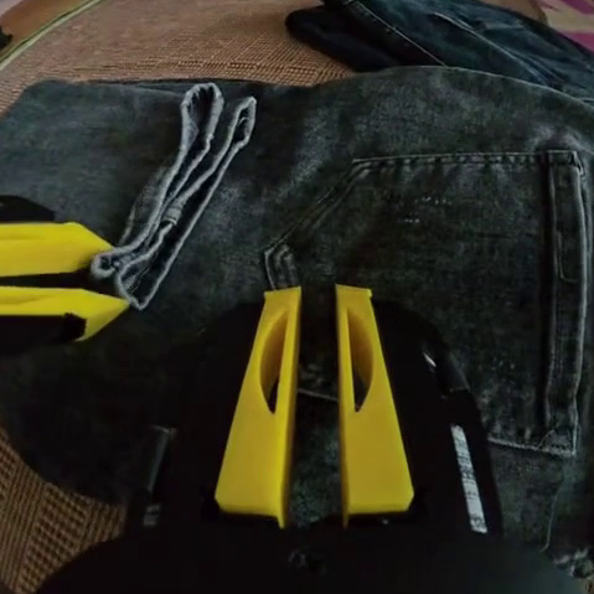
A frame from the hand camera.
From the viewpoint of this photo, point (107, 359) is 0.199 m away.
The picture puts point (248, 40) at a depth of 0.409 m.
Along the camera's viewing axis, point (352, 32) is 0.346 m out.
